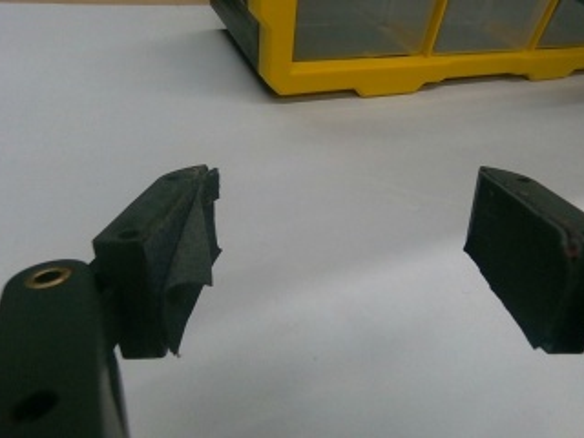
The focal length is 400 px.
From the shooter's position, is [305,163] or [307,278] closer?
[307,278]

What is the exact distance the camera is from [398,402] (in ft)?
0.446

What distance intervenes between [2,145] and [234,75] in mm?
154

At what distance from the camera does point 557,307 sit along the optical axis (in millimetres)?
73

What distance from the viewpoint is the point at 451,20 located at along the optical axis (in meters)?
0.295

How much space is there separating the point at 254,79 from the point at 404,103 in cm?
11.6

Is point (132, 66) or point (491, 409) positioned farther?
point (132, 66)

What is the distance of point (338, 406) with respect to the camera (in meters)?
0.134

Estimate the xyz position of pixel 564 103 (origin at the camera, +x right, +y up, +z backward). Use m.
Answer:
(0.245, 0.104, -0.335)

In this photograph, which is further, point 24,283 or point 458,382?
point 458,382

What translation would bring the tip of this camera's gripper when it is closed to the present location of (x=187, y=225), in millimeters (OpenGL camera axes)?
(-38, -6, 12)

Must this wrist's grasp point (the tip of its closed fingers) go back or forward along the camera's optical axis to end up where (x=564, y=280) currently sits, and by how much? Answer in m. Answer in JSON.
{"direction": "back", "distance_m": 0.036}

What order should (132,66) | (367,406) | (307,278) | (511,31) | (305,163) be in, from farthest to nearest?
1. (511,31)
2. (132,66)
3. (305,163)
4. (307,278)
5. (367,406)

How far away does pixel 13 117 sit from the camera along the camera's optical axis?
236 mm

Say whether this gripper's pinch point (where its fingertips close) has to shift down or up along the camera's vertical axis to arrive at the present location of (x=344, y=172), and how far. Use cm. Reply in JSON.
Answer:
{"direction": "up", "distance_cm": 2.2}

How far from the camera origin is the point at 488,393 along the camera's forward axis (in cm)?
14.0

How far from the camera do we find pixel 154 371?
0.452 ft

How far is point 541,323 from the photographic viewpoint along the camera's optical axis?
78mm

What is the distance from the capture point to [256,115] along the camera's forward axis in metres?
0.265

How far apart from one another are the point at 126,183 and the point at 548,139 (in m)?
0.290

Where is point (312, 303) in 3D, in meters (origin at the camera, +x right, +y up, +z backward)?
(0.009, -0.035, -0.163)

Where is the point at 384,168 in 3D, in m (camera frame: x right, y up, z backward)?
(0.056, 0.030, -0.236)

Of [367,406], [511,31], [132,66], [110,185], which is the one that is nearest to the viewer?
[367,406]

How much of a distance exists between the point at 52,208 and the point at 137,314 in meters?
0.136

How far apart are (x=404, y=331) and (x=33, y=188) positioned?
18.2 centimetres

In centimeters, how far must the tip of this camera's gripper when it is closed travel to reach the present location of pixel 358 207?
10.4
